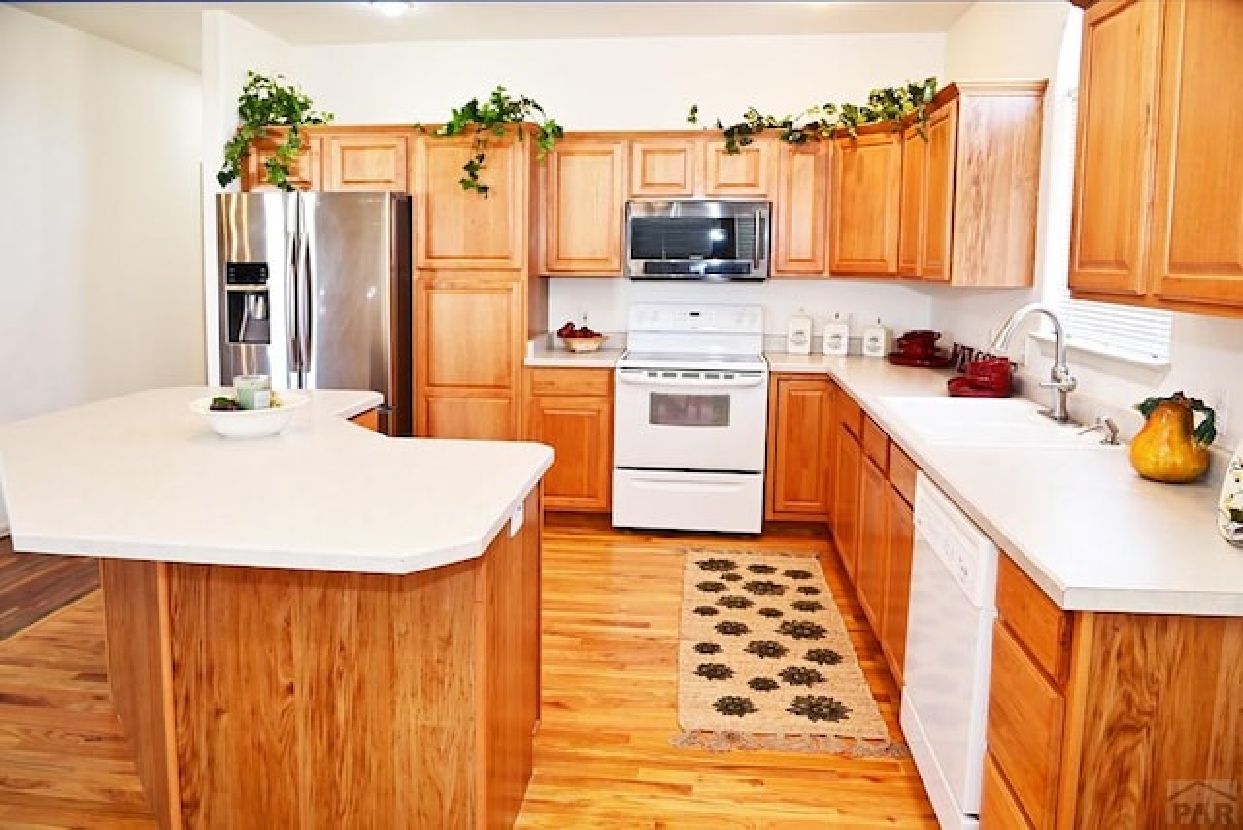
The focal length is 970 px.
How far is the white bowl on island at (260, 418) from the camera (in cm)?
257.0
